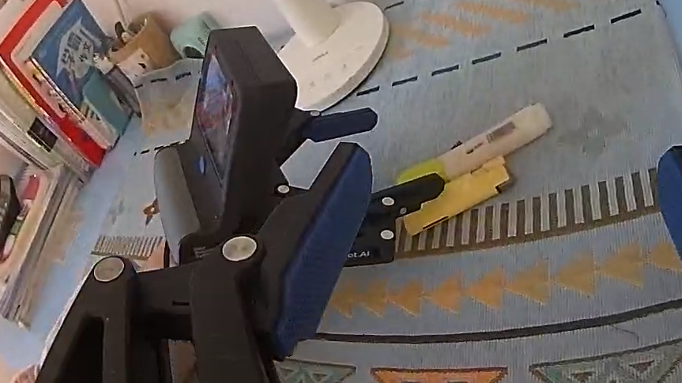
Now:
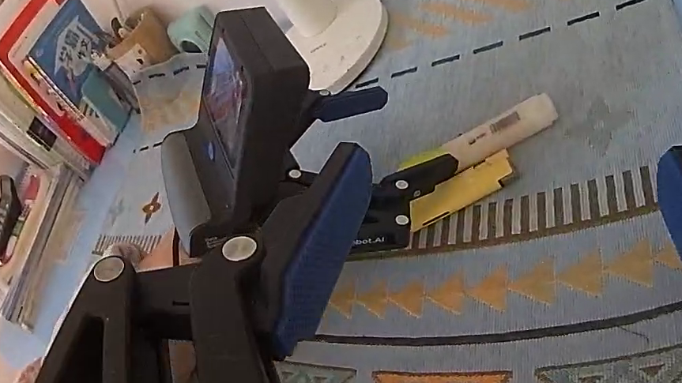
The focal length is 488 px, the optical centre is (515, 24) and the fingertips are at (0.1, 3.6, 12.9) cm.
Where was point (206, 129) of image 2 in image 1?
[198, 142]
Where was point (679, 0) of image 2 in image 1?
[671, 14]
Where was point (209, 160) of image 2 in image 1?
[199, 174]
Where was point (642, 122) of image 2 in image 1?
[634, 131]
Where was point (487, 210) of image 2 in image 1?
[484, 214]
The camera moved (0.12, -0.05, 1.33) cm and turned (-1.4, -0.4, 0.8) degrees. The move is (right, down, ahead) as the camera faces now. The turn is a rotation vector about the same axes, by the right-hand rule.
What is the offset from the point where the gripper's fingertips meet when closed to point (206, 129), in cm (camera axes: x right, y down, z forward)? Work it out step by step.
Same point in image 1: (198, 142)
Lens distortion: too large to triangulate
Estimated depth ≈ 21.8 cm
Right of the camera ≈ -16.5 cm
Down from the camera ≈ 5.6 cm
From the fingertips = (right, down, depth) - fingertips = (-16.5, 5.6, 21.8) - (0.1, 3.6, 12.9) = (-16.6, 2.0, 8.9) cm
Would closing now pinch that exact spot? no
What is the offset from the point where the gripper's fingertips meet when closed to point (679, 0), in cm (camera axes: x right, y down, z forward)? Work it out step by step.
Same point in image 1: (671, 14)
Lens distortion: small
Corrected for the turn = (671, 14) rotated by (1.4, 0.4, -0.8) degrees = (675, 0)
Disparity in x = 675 - 679 = -4 px, too small to triangulate
Estimated depth ≈ 35.3 cm
Right of the camera ≈ 12.3 cm
Down from the camera ≈ -1.8 cm
From the fingertips = (right, down, depth) - fingertips = (12.3, -1.8, 35.3) - (0.1, 3.6, 12.9) = (12.2, -5.4, 22.4) cm
Would closing now pinch that exact spot? no
